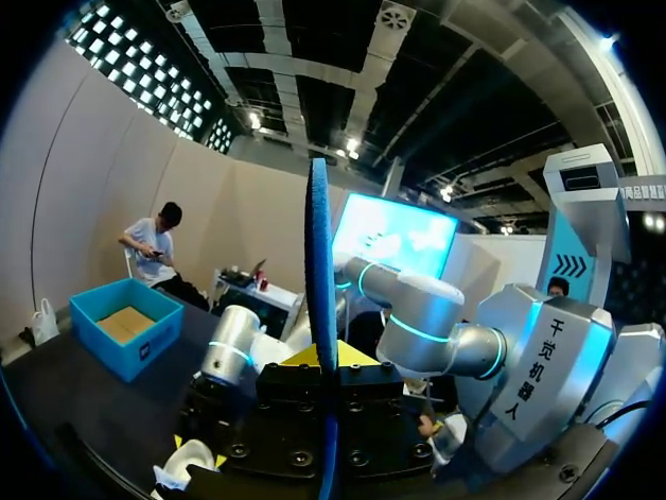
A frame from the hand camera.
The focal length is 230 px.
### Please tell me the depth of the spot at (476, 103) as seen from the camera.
Around 2.89 meters

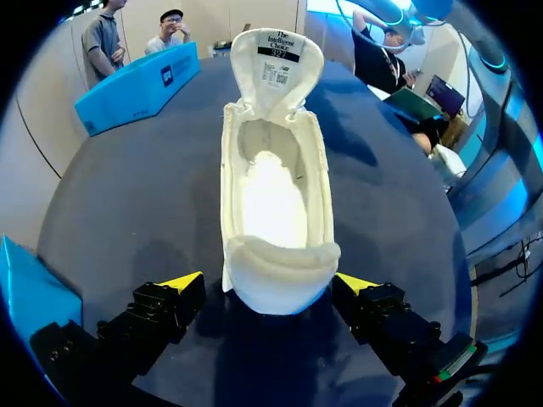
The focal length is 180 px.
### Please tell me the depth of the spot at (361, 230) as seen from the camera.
Around 0.20 meters

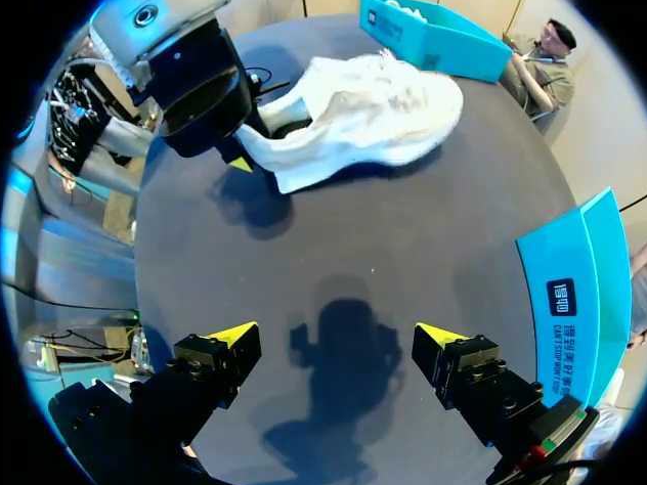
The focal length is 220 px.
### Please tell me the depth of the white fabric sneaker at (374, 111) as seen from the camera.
Around 0.21 meters

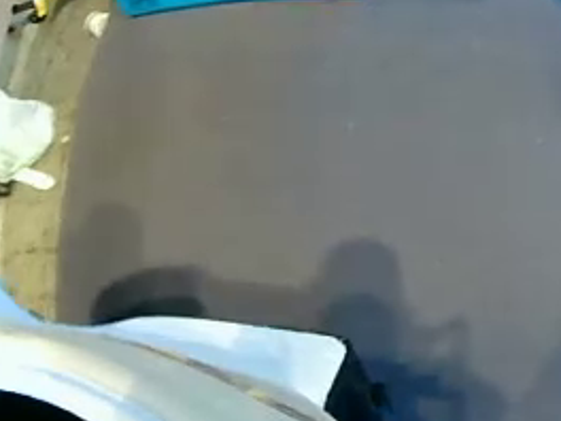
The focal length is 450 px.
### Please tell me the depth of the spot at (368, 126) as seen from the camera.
Around 0.44 meters

